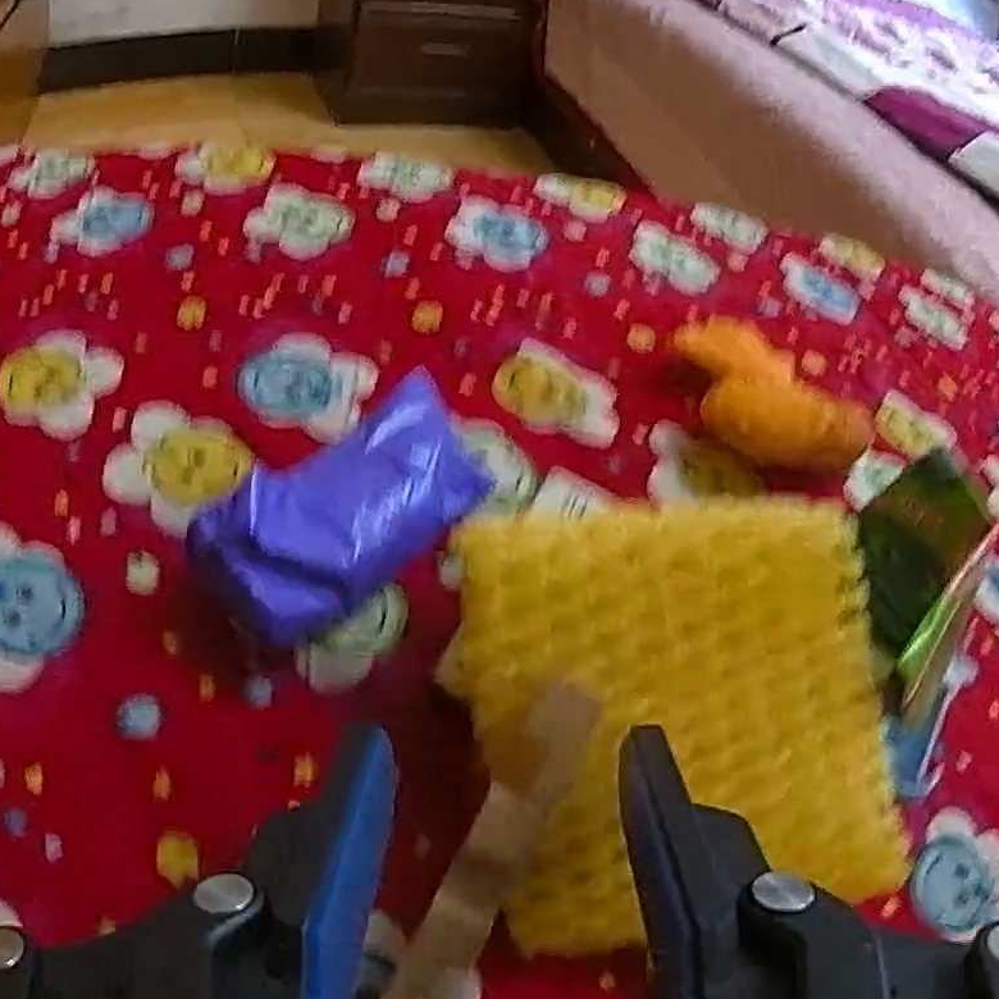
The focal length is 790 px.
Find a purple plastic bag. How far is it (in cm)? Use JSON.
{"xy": [334, 530], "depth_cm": 15.7}
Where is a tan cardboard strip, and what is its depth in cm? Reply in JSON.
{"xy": [488, 889], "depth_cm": 12.3}
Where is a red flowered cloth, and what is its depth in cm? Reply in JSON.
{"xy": [14, 364], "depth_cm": 19.1}
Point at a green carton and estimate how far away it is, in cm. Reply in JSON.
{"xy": [930, 556], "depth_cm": 14.6}
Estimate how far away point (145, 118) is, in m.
1.342
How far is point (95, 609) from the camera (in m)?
0.156
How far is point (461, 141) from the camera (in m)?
1.496
